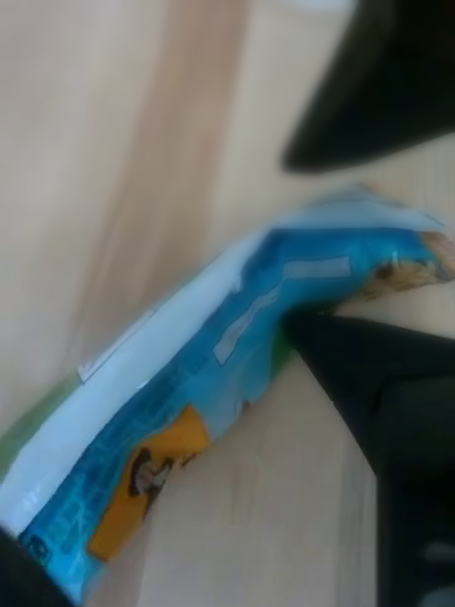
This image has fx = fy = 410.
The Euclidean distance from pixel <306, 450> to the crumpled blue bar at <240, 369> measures 3.0 cm.
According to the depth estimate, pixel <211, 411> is 9.1 cm from the camera.
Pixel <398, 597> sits 3.6 cm from the camera.
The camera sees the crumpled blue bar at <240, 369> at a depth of 9.4 cm.
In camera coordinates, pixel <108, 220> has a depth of 11.3 cm.
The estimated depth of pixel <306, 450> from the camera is 10.6 cm.
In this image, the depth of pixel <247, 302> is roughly 8.9 cm.
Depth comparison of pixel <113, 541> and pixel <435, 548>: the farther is pixel <113, 541>.
